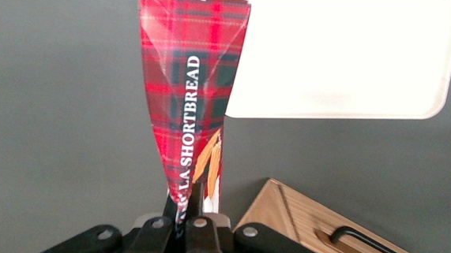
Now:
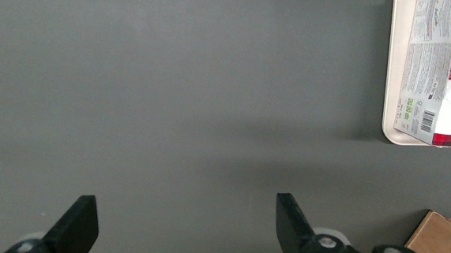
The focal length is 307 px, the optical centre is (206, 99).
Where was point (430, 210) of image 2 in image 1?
[268, 178]
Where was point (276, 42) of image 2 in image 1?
[107, 16]
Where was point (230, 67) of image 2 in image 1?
[65, 42]
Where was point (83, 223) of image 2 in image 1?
on the gripper
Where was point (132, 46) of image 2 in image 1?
out of view
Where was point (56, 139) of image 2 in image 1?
out of view
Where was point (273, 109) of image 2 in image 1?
[111, 83]
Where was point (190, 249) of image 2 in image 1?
[52, 215]
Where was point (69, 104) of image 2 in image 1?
out of view
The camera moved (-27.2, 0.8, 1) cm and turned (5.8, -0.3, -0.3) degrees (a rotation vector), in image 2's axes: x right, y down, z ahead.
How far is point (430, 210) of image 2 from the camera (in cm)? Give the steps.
In image 1: (268, 178)
Lens distortion: small
Without the rotation = (268, 178) rotated by (-5.8, 0.3, 0.3) degrees = (271, 213)
Parallax in x = 271 - 430 = -159 px
Pixels from centre = 271 - 206 = 65 px
Depth = (focal length * move right - pixels from centre * move ahead) / parallax = (307 * (-27.2) - 65 * 1) / (-159) = (-8350.4 - 65) / (-159) = -8415.4 / (-159) = 52.9 cm
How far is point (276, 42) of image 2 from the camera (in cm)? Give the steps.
In image 1: (107, 16)
Lens distortion: small
Without the rotation = (107, 16) rotated by (-5.8, 0.3, 0.3) degrees = (111, 48)
Parallax in x = 111 - 276 = -165 px
Pixels from centre = 111 - 206 = -95 px
Depth = (focal length * move right - pixels from centre * move ahead) / parallax = (307 * (-27.2) - (-95) * 1) / (-165) = (-8350.4 - (-95)) / (-165) = -8255.4 / (-165) = 50.0 cm
